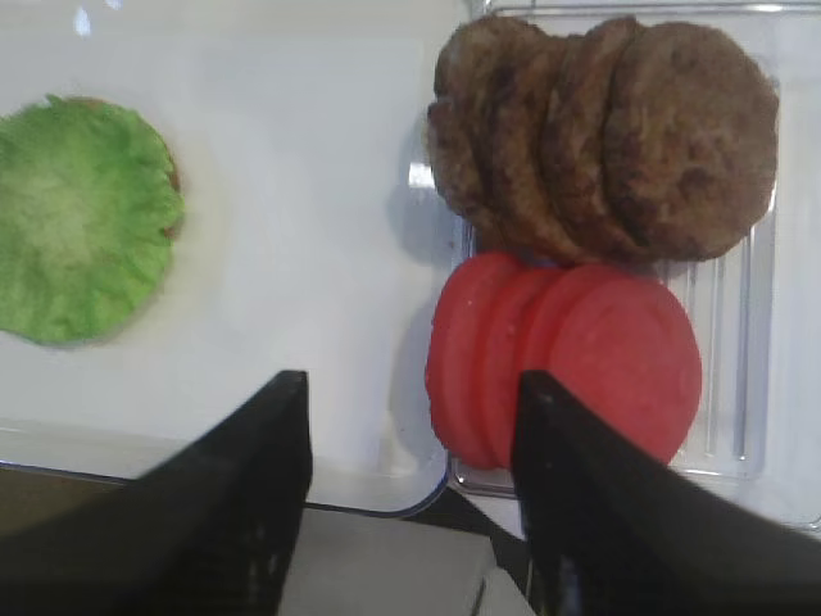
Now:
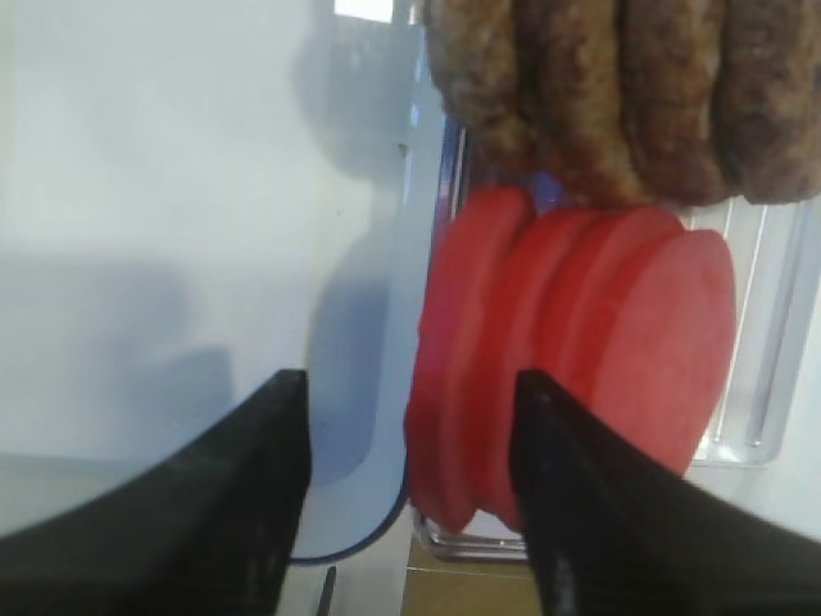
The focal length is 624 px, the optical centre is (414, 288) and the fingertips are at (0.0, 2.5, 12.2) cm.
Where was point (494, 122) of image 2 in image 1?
[471, 211]
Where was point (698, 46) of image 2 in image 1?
[579, 164]
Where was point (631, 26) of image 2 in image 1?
[543, 157]
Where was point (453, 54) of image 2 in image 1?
[443, 177]
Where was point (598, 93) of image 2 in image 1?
[523, 191]
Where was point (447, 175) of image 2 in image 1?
[465, 253]
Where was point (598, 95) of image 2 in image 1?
[524, 192]
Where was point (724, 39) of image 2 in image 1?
[602, 160]
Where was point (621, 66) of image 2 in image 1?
[542, 177]
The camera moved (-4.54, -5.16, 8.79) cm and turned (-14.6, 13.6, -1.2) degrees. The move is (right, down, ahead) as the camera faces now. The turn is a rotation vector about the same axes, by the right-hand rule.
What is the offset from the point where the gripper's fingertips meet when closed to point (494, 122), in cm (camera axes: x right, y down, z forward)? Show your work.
Match in image 1: (471, 211)
Lens distortion: small
Corrected for the turn = (471, 211) rotated by (14.6, -13.6, 1.2) degrees = (324, 38)
Disparity in x = 324 − 494 = -170 px
Pixels from centre = 324 − 414 = -90 px
Depth = (focal length × move right − pixels from centre × move ahead) ÷ disparity = (624 × (-4.54) − (-90) × 8.79) ÷ (-170) = (-2832.96 − (-791.1)) ÷ (-170) = -2041.86 ÷ (-170) = 12.0 cm
Right of the camera = (x − centre x) × depth ÷ focal length = (494 − 414) × 12.0 ÷ 624 = 1.5 cm
Down from the camera = (y − centre y) × depth ÷ focal length = (122 − 288) × 12.0 ÷ 624 = -3.2 cm
From the fingertips = (right, down, depth) − fingertips = (1.5, -3.2, 12.0) − (0.0, 2.5, 12.2) = (1.5, -5.7, -0.2) cm
Between the fingers? no
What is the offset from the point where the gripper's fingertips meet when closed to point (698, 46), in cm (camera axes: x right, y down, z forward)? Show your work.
Match in image 1: (579, 164)
Lens distortion: small
Corrected for the turn = (579, 164) rotated by (14.6, -13.6, 1.2) degrees = (438, -5)
Disparity in x = 438 − 698 = -260 px
Pixels from centre = 438 − 414 = 24 px
Depth = (focal length × move right − pixels from centre × move ahead) ÷ disparity = (624 × (-4.54) − 24 × 8.79) ÷ (-260) = (-2832.96 − 210.96) ÷ (-260) = -3043.92 ÷ (-260) = 11.7 cm
Right of the camera = (x − centre x) × depth ÷ focal length = (698 − 414) × 11.7 ÷ 624 = 5.3 cm
Down from the camera = (y − centre y) × depth ÷ focal length = (46 − 288) × 11.7 ÷ 624 = -4.5 cm
From the fingertips = (right, down, depth) − fingertips = (5.3, -4.5, 11.7) − (0.0, 2.5, 12.2) = (5.3, -7.0, -0.5) cm
Between the fingers? no
